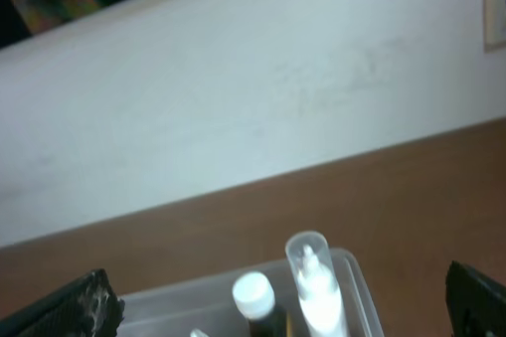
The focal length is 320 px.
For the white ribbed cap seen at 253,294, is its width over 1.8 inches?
No.

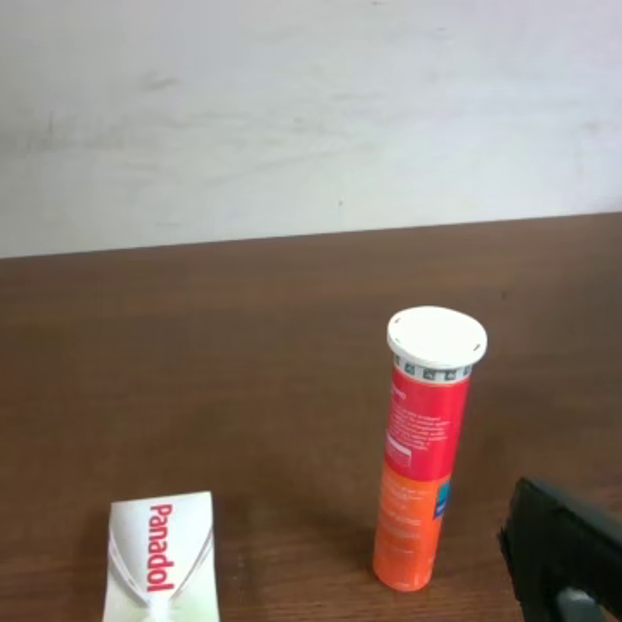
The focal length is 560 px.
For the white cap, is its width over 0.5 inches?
Yes.

